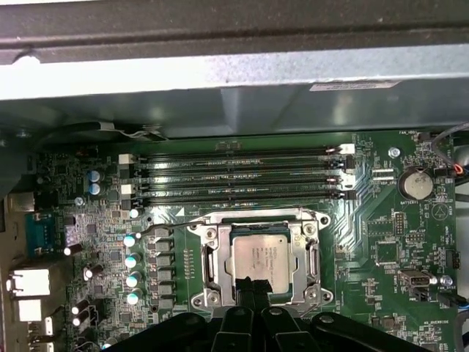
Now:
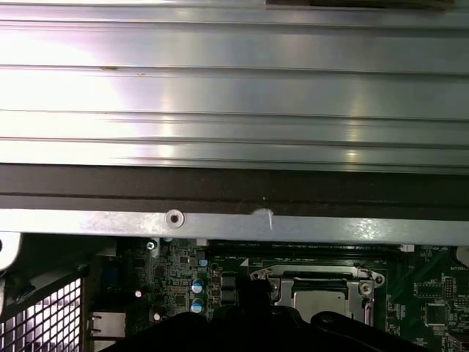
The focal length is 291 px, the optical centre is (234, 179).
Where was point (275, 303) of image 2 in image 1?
[215, 252]
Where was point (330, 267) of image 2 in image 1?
[271, 210]
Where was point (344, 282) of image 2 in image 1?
[285, 225]
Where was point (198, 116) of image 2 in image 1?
hidden
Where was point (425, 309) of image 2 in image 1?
[375, 247]
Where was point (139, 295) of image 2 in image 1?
[69, 252]
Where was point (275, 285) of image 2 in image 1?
[212, 232]
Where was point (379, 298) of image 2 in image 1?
[325, 240]
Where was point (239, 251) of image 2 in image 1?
[174, 200]
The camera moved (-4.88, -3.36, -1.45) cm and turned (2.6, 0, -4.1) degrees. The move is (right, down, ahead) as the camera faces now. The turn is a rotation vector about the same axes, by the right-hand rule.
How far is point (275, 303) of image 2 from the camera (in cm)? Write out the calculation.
In image 1: (215, 252)
Lens distortion: small
Without the rotation = (215, 252) rotated by (-2.6, 0, 4.1) degrees = (209, 265)
Shift in x = 209 − 275 = -66 px
Pixels from centre = 209 − 234 = -25 px
Depth = (focal length × move right − pixels from centre × move ahead) ÷ shift = (291 × (-4.88) − (-25) × (-1.45)) ÷ (-66) = (-1420.08 − 36.25) ÷ (-66) = -1456.33 ÷ (-66) = 22.1 cm
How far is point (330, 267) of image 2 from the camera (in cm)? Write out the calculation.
In image 1: (271, 210)
Lens distortion: small
Without the rotation = (271, 210) rotated by (-2.6, 0, 4.1) degrees = (268, 226)
Shift in x = 268 − 330 = -62 px
Pixels from centre = 268 − 234 = 34 px
Depth = (focal length × move right − pixels from centre × move ahead) ÷ shift = (291 × (-4.88) − 34 × (-1.45)) ÷ (-62) = (-1420.08 − (-49.3)) ÷ (-62) = -1370.78 ÷ (-62) = 22.1 cm
